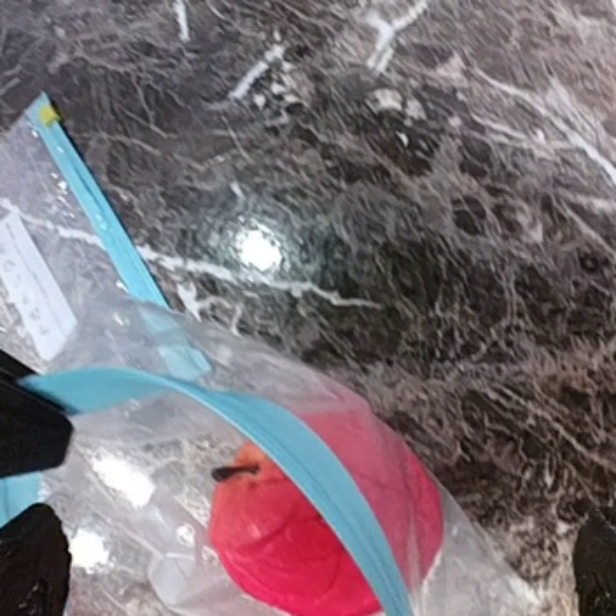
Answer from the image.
Required end-effector translation to the bag at (263, 594)?
=> Left 16 millimeters, down 61 millimeters and forward 28 millimeters
My fingers vs the white label: how far apart, left to right?
=> Left 142 millimeters
Quick one: depth of the white label?
=> 286 millimeters
